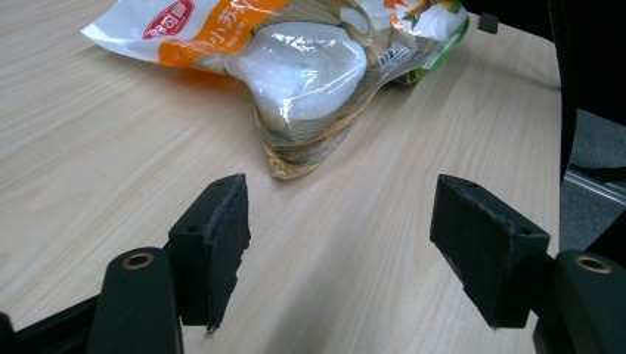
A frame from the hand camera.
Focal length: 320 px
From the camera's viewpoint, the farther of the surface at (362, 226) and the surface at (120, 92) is the surface at (120, 92).
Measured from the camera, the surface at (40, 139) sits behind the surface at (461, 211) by 9.5 cm.
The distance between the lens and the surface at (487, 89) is 28.0 cm.
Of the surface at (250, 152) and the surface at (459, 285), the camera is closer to the surface at (459, 285).
